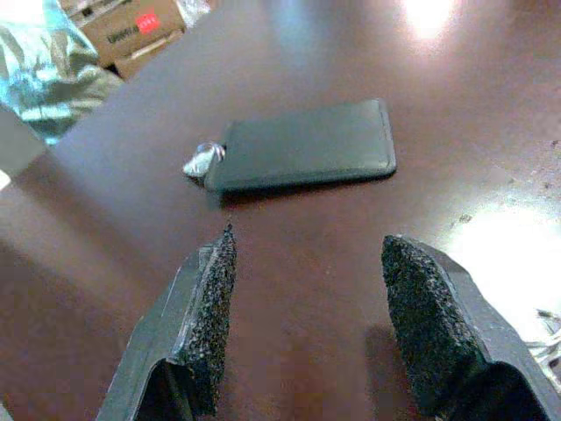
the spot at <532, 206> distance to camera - 0.152 meters
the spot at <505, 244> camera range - 0.142 meters
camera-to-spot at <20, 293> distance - 0.210 meters
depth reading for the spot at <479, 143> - 0.187 meters
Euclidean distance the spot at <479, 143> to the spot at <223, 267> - 0.159 meters
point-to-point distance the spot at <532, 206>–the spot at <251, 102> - 0.202 meters
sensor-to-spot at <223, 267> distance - 0.098 meters
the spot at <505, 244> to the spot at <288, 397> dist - 0.103 meters
